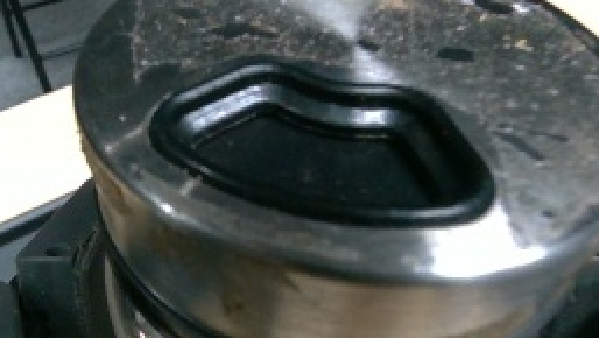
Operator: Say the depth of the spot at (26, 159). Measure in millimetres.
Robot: 251 millimetres
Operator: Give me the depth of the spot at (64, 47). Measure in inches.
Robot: 60.5 inches
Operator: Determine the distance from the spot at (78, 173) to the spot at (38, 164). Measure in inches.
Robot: 0.9 inches
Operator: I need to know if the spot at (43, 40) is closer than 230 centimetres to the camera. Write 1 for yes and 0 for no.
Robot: 1
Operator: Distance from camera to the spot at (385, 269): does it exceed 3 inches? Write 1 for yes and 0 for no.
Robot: 0
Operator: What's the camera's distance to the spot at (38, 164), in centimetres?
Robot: 24.9 centimetres
